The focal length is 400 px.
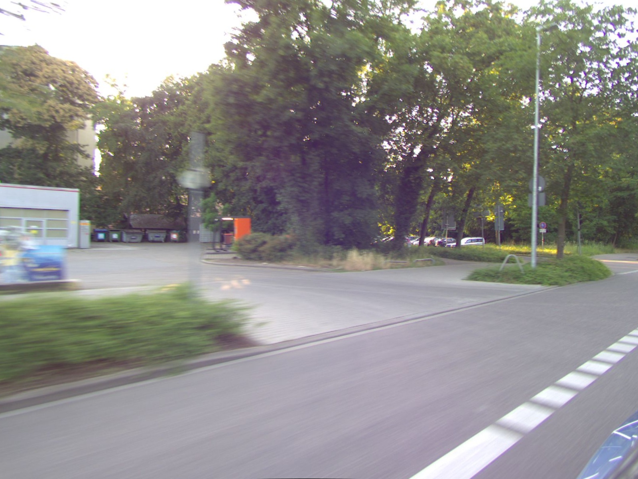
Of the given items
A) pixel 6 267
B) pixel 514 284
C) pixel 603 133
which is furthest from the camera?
pixel 603 133

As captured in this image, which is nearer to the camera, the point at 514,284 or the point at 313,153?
the point at 514,284

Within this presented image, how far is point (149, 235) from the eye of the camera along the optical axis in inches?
1795

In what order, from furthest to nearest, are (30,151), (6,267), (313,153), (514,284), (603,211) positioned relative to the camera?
(603,211)
(30,151)
(313,153)
(514,284)
(6,267)

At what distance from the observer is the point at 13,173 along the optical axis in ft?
153

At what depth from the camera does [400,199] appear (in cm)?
2336

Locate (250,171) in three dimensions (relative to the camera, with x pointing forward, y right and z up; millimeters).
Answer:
(29352, -5166, 4899)

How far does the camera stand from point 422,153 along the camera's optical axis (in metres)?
22.7

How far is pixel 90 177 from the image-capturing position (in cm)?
4461

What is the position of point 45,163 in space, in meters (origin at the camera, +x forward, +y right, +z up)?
(40.90, -28.93, 7.71)

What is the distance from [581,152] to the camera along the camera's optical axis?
14.7m

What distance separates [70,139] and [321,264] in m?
46.4

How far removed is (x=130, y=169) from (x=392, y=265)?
37.2 metres

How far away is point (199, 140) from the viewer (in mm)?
5723

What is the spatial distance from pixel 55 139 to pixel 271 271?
1601 inches

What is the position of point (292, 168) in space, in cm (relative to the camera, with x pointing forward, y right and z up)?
(1751, -118, 305)

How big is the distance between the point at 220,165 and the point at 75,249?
505 inches

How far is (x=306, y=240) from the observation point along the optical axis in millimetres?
19020

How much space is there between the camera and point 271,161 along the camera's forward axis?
57.3 feet

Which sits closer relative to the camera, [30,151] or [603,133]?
[603,133]

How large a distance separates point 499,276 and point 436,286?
135 inches

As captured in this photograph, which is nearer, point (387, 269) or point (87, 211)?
point (387, 269)

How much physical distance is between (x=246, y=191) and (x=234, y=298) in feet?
76.5
